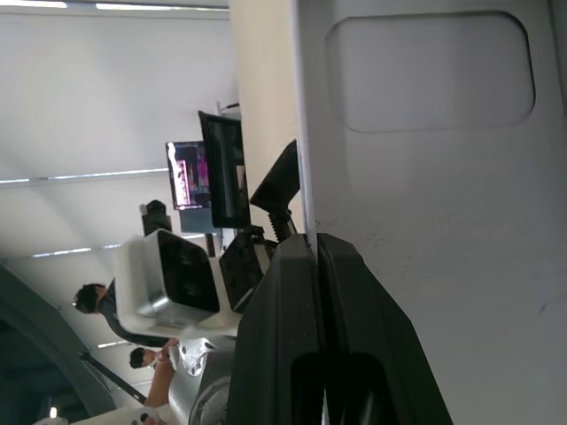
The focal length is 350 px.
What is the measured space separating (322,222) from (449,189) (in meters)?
0.04

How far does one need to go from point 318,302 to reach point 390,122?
2.72 inches

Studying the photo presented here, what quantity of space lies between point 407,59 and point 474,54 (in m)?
0.02

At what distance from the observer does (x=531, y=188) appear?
0.11 meters

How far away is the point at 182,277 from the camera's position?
6.43 inches

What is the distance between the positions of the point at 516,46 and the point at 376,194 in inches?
2.87

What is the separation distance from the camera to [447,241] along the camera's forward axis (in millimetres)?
113

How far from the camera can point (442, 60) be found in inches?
4.62

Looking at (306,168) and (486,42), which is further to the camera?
(486,42)

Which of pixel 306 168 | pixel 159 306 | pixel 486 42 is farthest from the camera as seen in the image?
pixel 159 306

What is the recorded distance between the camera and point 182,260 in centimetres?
16.7

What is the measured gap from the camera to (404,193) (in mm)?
113

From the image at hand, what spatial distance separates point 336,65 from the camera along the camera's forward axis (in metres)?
0.11

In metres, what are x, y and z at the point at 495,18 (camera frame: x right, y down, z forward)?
(0.075, -0.067, 0.119)

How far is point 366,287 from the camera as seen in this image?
0.07m

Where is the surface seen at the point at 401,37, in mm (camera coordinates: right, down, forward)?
(41, -59, 117)

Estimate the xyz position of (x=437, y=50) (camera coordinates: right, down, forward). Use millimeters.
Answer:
(54, -55, 118)

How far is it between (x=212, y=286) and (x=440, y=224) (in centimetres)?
11.7

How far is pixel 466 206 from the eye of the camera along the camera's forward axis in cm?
11.3

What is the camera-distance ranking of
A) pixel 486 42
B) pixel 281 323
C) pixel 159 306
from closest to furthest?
1. pixel 281 323
2. pixel 486 42
3. pixel 159 306

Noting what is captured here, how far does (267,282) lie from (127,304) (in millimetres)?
119

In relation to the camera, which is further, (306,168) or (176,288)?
(176,288)
